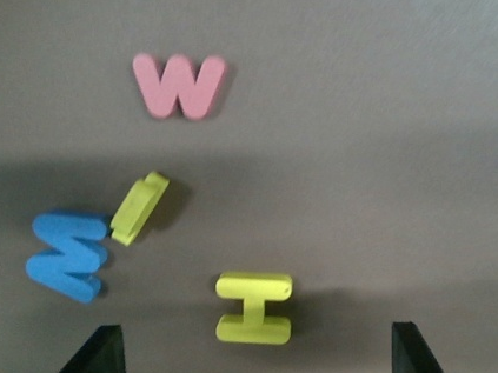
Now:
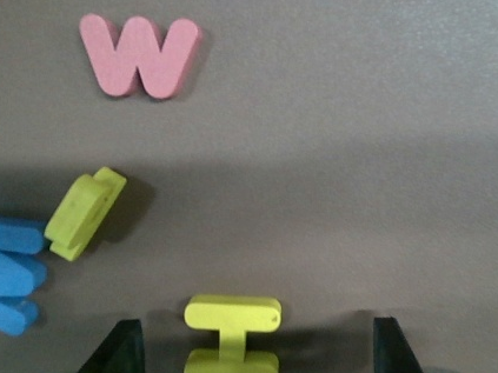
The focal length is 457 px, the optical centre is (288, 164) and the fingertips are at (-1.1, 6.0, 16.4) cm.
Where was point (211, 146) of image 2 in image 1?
[236, 154]
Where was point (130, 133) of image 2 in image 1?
[171, 145]
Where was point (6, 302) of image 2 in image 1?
[78, 277]
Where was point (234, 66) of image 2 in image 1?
[254, 91]
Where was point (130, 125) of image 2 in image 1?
[172, 139]
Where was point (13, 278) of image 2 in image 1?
[83, 258]
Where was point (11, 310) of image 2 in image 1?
[81, 283]
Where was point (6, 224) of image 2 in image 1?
[77, 217]
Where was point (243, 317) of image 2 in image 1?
[262, 289]
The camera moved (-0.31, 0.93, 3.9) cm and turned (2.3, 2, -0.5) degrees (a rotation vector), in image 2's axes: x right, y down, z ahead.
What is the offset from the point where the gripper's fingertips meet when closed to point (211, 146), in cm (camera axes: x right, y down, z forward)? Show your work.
Match in image 1: (236, 154)
Lens distortion: small
Without the rotation = (236, 154) rotated by (-2.3, -2, 0.5) degrees = (220, 172)
Disparity in y = 172 - 146 = 26 px
Pixels from centre = 172 - 164 = 8 px
Depth = (focal length · move down - pixels from centre · move ahead) / disparity = (457 · 0.93 - 8 · 3.9) / 26 = (425.01 - 31.2) / 26 = 393.81 / 26 = 15.1 cm
Right of the camera = (x - centre x) · depth / focal length = (211 - 288) · 15.1 / 457 = -2.5 cm
Down from the camera = (y - centre y) · depth / focal length = (146 - 164) · 15.1 / 457 = -0.6 cm
Offset = (right, down, depth) - fingertips = (-2.5, -0.6, 15.1) - (-1.1, 6.0, 16.4) = (-1.4, -6.6, -1.3) cm
Would closing now pinch that exact spot? no
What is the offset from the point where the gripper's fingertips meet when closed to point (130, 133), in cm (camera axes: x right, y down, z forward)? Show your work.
Match in image 1: (171, 145)
Lens distortion: small
Without the rotation = (171, 145) rotated by (-2.3, -2, 0.5) degrees = (154, 162)
Disparity in y = 162 - 133 = 29 px
Pixels from centre = 162 - 164 = -2 px
Depth = (focal length · move down - pixels from centre · move ahead) / disparity = (457 · 0.93 - (-2) · 3.9) / 29 = (425.01 - (-7.8)) / 29 = 432.81 / 29 = 14.9 cm
Right of the camera = (x - centre x) · depth / focal length = (130 - 288) · 14.9 / 457 = -5.2 cm
Down from the camera = (y - centre y) · depth / focal length = (133 - 164) · 14.9 / 457 = -1.0 cm
Offset = (right, down, depth) - fingertips = (-5.2, -1.0, 14.9) - (-1.1, 6.0, 16.4) = (-4.1, -7.0, -1.5) cm
Would closing now pinch that exact spot? no
